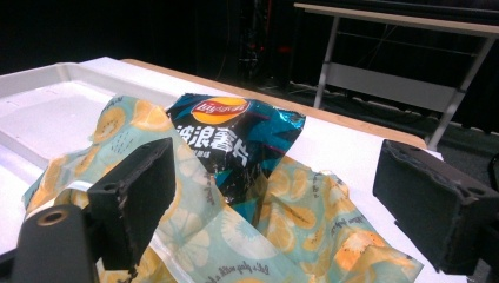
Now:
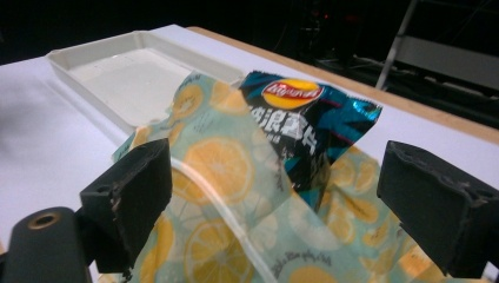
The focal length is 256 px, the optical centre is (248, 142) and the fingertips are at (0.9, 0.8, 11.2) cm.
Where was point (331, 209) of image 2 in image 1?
[270, 220]
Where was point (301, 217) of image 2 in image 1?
[235, 229]
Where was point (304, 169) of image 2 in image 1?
[236, 181]
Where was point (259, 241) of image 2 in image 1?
[188, 259]
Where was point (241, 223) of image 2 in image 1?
[167, 243]
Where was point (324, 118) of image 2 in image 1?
[254, 131]
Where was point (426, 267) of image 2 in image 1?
[357, 257]
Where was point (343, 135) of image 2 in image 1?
[275, 145]
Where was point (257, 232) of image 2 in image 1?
[186, 251]
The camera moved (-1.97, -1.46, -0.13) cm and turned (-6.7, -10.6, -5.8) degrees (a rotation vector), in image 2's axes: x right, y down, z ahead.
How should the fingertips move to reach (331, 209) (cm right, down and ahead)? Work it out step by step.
Same point in image 1: (270, 220)
Lens distortion: small
With the camera's turn undone = (270, 220) rotated by (6.7, 10.6, 5.8) degrees = (311, 194)
Shift in x = 311 - 331 = -20 px
Pixels from centre = 311 - 248 = 63 px
Depth = (focal length * move right - pixels from centre * move ahead) / shift = (256 * (-1.97) - 63 * (-0.13)) / (-20) = (-504.32 - (-8.19)) / (-20) = -496.13 / (-20) = 24.8 cm
Right of the camera = (x - centre x) * depth / focal length = (331 - 248) * 24.8 / 256 = 8.0 cm
Down from the camera = (y - centre y) * depth / focal length = (209 - 142) * 24.8 / 256 = 6.5 cm
From the fingertips = (right, down, depth) - fingertips = (8.0, 6.5, 24.8) - (0.9, 0.8, 11.2) = (7.1, 5.7, 13.6) cm
If I closed now, would that point be between the fingertips? no
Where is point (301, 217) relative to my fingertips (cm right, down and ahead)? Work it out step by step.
Same point in image 1: (235, 229)
Lens distortion: small
With the camera's turn undone = (235, 229) rotated by (6.7, 10.6, 5.8) degrees = (275, 198)
Shift in x = 275 - 301 = -26 px
Pixels from centre = 275 - 248 = 27 px
Depth = (focal length * move right - pixels from centre * move ahead) / shift = (256 * (-1.97) - 27 * (-0.13)) / (-26) = (-504.32 - (-3.51)) / (-26) = -500.81 / (-26) = 19.3 cm
Right of the camera = (x - centre x) * depth / focal length = (301 - 248) * 19.3 / 256 = 4.0 cm
Down from the camera = (y - centre y) * depth / focal length = (217 - 142) * 19.3 / 256 = 5.7 cm
From the fingertips = (right, down, depth) - fingertips = (4.0, 5.7, 19.3) - (0.9, 0.8, 11.2) = (3.1, 4.9, 8.1) cm
If I closed now, would that point be between the fingertips? no
